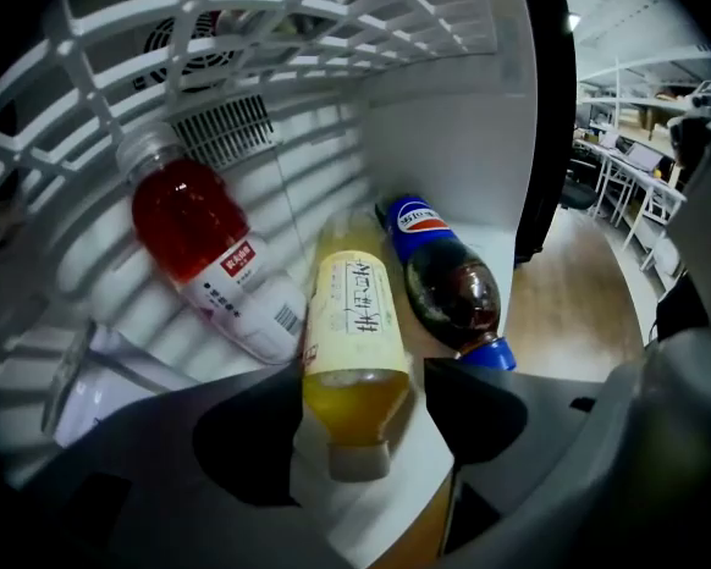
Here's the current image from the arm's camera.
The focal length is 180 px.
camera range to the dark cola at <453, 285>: 103 millimeters
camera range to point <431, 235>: 132 millimeters
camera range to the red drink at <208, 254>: 76 millimeters
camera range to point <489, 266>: 175 millimeters
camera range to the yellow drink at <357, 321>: 96 millimeters
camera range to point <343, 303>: 112 millimeters
